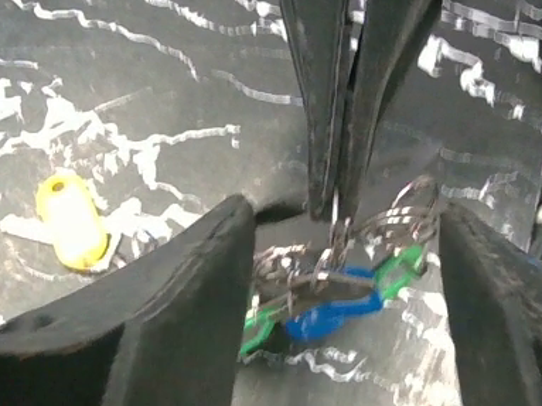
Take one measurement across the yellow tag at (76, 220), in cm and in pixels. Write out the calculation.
Real span ≈ 2.1 cm
Opposite edges: (52, 232), (96, 211)
Span in the image = √((96 - 52)² + (232 - 211)²) = 49 px
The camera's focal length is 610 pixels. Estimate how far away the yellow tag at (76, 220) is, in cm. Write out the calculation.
Distance from the camera = focal length × real span / span in the image = 610 × 2.1 / 49 = 26.1 cm
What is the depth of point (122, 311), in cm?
7.9
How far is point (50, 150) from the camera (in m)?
0.29
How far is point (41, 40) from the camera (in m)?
0.32
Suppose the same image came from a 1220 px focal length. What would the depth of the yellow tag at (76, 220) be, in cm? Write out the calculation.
Distance from the camera = focal length × real span / span in the image = 1220 × 2.1 / 49 = 52.3 cm
